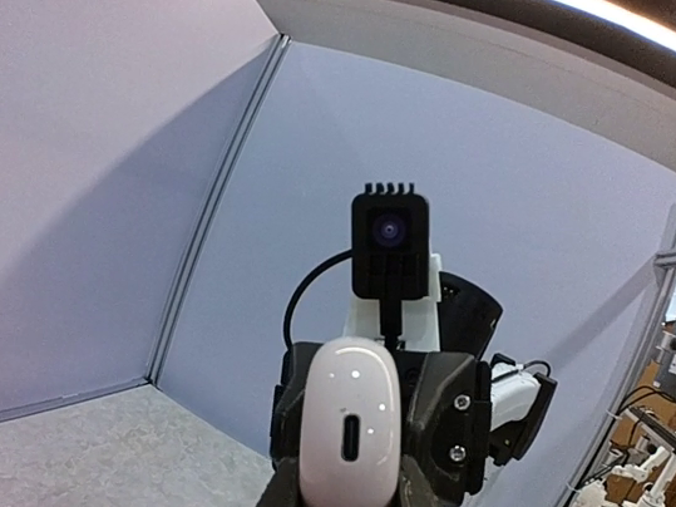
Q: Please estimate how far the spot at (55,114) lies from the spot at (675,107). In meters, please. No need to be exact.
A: approx 2.87 m
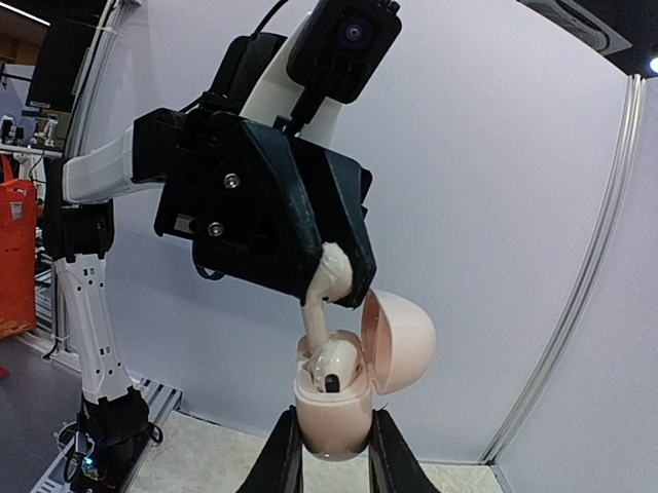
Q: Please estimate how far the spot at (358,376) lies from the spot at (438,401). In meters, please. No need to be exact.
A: approx 0.67 m
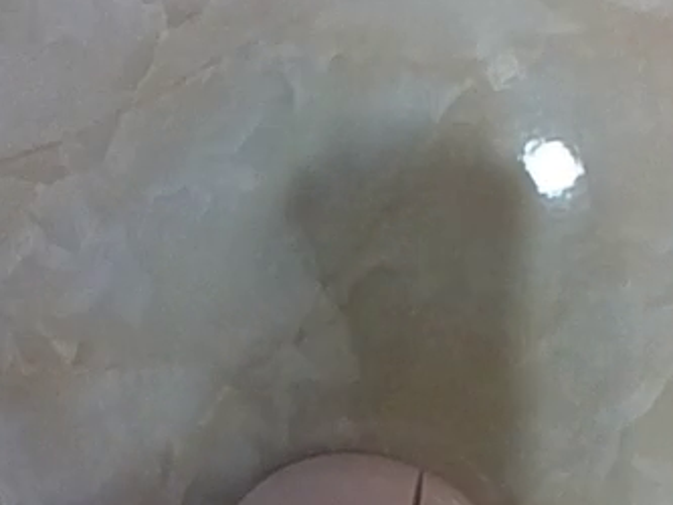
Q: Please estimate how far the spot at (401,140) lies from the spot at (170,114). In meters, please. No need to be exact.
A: approx 0.04 m
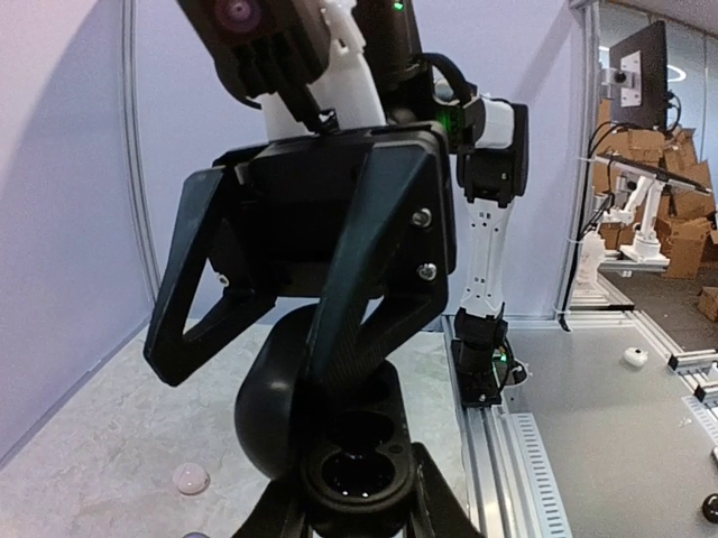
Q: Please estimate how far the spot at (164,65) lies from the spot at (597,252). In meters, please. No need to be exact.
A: approx 1.26 m
